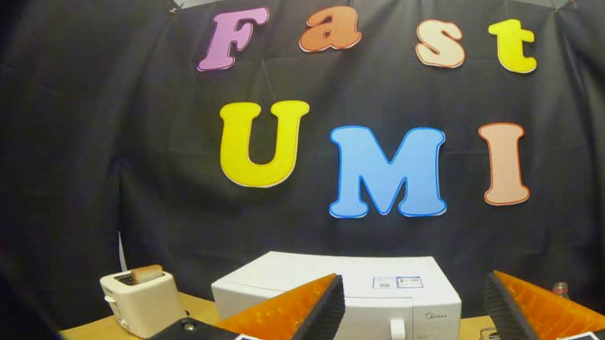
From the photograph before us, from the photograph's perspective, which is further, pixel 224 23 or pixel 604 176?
pixel 224 23

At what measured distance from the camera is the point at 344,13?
38.46 inches

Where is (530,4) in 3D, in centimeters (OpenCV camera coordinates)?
(85.5, -82.0, 76.2)

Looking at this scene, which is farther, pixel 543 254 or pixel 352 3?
pixel 352 3

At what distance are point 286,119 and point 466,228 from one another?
671 mm

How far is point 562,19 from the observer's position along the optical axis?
2.204ft

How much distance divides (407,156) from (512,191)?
1.154 ft

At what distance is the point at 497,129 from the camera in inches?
29.43

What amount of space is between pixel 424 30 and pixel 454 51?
14.7cm

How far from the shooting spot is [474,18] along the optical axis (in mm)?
841

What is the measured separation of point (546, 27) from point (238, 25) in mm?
1243

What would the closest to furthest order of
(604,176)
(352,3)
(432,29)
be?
(604,176) → (432,29) → (352,3)

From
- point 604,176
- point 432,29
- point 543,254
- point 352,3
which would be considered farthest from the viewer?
point 352,3

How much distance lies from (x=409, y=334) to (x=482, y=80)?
2.886 feet

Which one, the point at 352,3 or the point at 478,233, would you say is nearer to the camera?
the point at 478,233

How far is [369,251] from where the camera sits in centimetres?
81.1

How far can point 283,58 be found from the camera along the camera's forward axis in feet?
3.259

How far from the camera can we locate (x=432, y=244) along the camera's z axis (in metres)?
0.764

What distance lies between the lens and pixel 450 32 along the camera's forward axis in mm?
847

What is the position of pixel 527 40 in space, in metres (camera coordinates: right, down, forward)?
(0.772, -0.568, 0.751)

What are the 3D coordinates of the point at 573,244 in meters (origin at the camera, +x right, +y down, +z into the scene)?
(0.750, 0.272, 0.558)

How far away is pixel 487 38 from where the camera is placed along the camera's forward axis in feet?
2.661

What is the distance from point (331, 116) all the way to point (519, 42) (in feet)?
2.484
